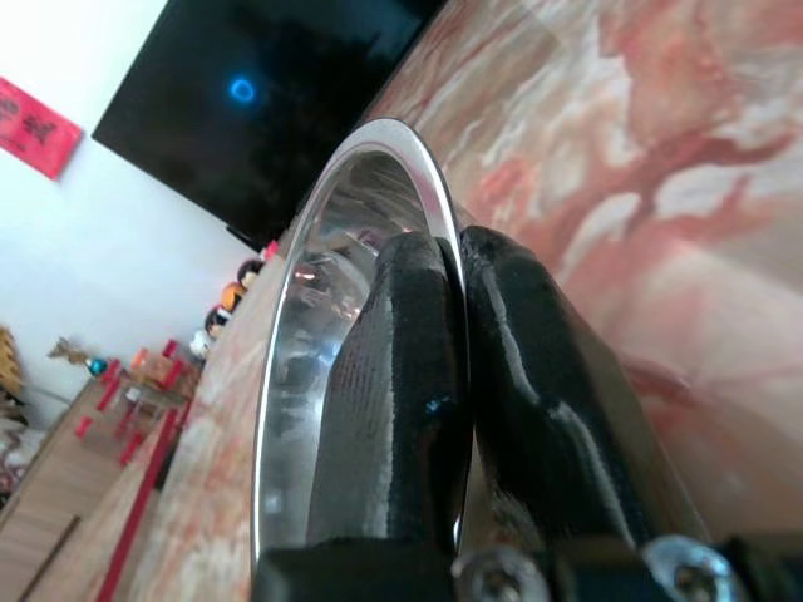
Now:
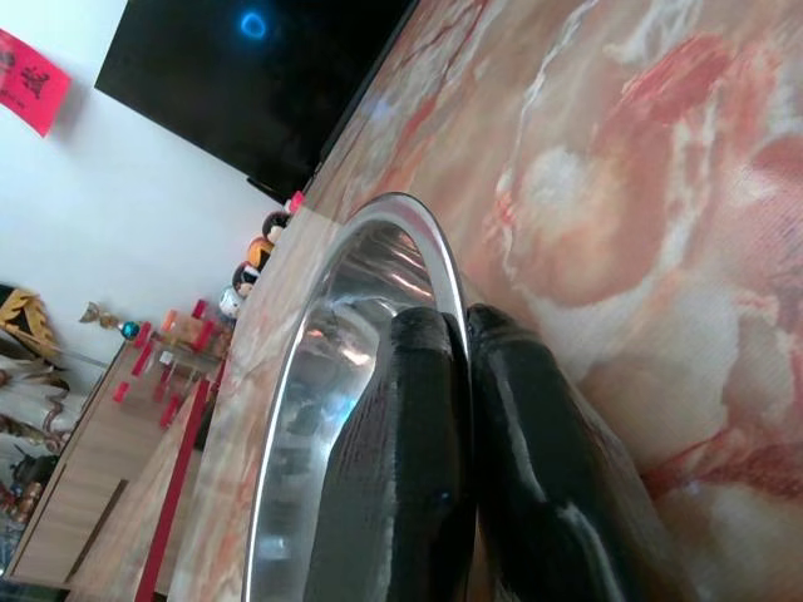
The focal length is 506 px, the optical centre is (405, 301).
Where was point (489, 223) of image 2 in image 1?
hidden
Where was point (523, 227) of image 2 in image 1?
hidden
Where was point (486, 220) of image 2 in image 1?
hidden
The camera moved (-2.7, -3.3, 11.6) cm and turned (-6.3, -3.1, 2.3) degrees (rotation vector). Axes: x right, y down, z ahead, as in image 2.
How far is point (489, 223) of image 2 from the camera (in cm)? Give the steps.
Match in image 1: hidden, so can't triangulate
Depth by eye ≈ 22.1 cm
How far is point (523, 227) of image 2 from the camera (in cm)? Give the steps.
Match in image 1: hidden, so can't triangulate
Depth by eye ≈ 19.8 cm
